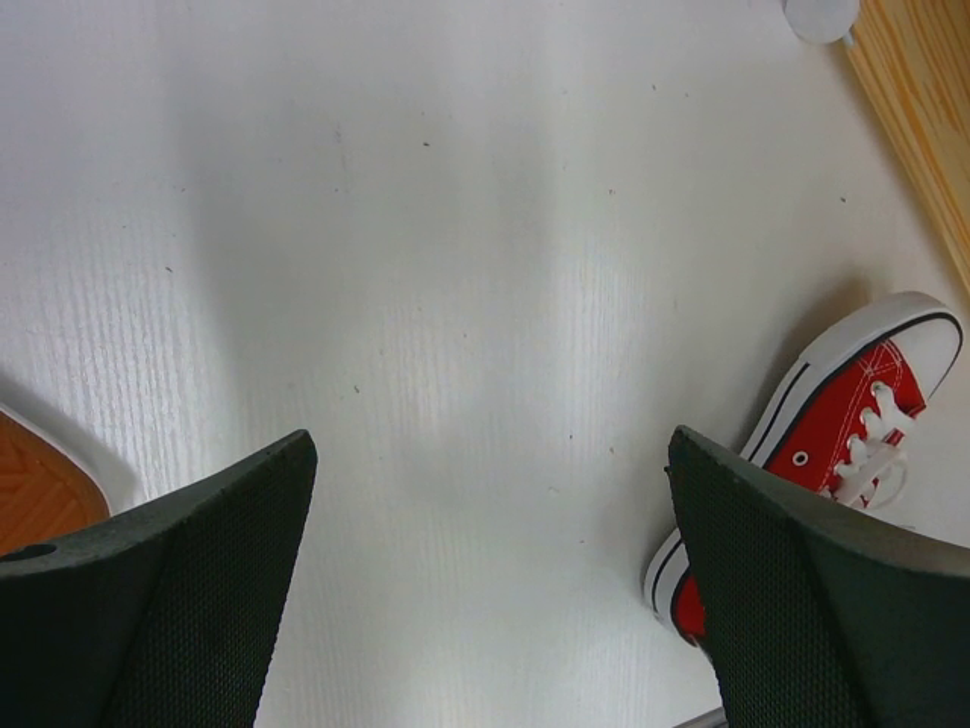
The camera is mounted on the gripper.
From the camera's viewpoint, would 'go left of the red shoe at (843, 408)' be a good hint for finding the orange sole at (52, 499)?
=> Yes.
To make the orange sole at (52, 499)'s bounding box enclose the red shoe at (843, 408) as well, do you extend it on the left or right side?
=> Right.
